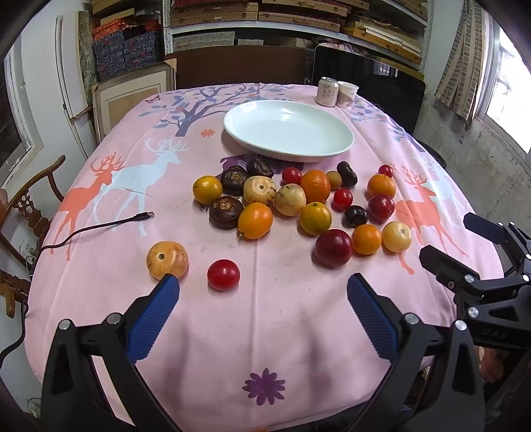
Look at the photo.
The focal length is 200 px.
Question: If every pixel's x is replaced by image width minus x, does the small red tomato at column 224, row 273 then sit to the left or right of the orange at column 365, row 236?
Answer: right

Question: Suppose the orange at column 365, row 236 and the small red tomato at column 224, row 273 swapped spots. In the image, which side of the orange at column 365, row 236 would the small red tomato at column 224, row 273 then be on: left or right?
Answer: right

